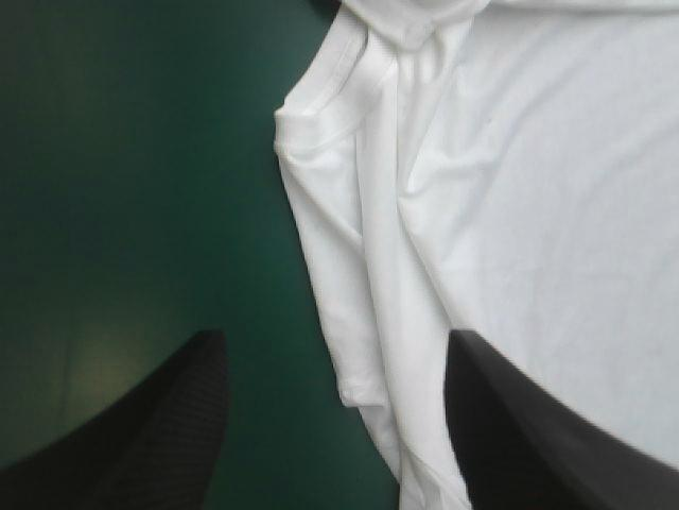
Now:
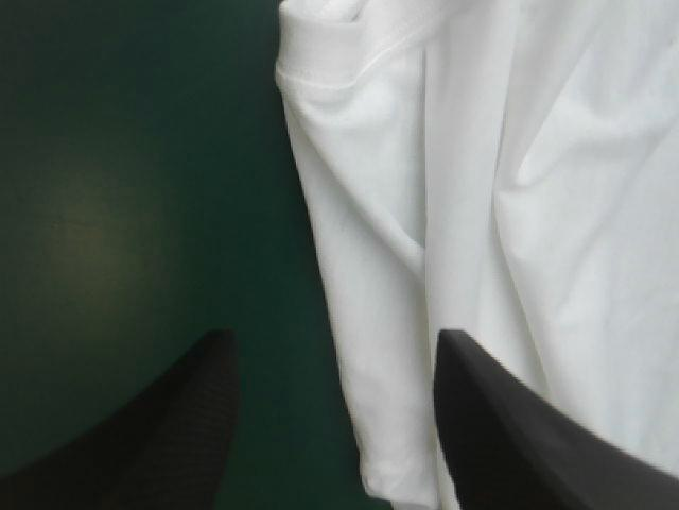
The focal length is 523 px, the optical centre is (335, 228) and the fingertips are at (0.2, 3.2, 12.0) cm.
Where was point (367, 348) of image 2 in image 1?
[335, 300]
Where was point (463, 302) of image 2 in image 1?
[388, 264]
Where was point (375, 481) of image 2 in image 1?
[346, 392]
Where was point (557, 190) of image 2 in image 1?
[432, 196]
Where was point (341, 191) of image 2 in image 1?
[313, 206]
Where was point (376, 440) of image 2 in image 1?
[345, 362]
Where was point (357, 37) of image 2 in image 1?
[315, 124]
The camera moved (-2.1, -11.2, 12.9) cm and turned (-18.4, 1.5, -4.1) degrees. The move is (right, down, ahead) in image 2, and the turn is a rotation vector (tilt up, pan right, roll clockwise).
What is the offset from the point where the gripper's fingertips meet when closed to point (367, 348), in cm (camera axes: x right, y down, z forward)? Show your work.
Same point in image 1: (335, 300)
Lens distortion: small
Without the rotation = (335, 300) rotated by (18.4, -1.5, 4.1) degrees = (322, 130)
Disparity in y = 130 - 348 = -218 px
Pixels from centre = 130 - 228 = -98 px
Depth = (focal length * move down - pixels from centre * move ahead) / disparity = (523 * (-11.2) - (-98) * 12.9) / (-218) = (-5857.6 - (-1264.2)) / (-218) = -4593.4 / (-218) = 21.1 cm
Right of the camera = (x - centre x) * depth / focal length = (367 - 335) * 21.1 / 523 = 1.3 cm
Down from the camera = (y - centre y) * depth / focal length = (348 - 228) * 21.1 / 523 = 4.8 cm
Offset = (right, down, depth) - fingertips = (1.3, 4.8, 21.1) - (0.2, 3.2, 12.0) = (1.1, 1.6, 9.1) cm
Between the fingers? no
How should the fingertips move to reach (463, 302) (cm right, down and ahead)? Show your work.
Same point in image 1: (388, 264)
Lens distortion: small
Without the rotation = (388, 264) rotated by (18.4, -1.5, 4.1) degrees = (379, 97)
Disparity in y = 97 - 302 = -205 px
Pixels from centre = 97 - 228 = -131 px
Depth = (focal length * move down - pixels from centre * move ahead) / disparity = (523 * (-11.2) - (-131) * 12.9) / (-205) = (-5857.6 - (-1689.9)) / (-205) = -4167.7 / (-205) = 20.3 cm
Right of the camera = (x - centre x) * depth / focal length = (463 - 335) * 20.3 / 523 = 5.0 cm
Down from the camera = (y - centre y) * depth / focal length = (302 - 228) * 20.3 / 523 = 2.9 cm
Offset = (right, down, depth) - fingertips = (5.0, 2.9, 20.3) - (0.2, 3.2, 12.0) = (4.8, -0.3, 8.3) cm
Between the fingers? no
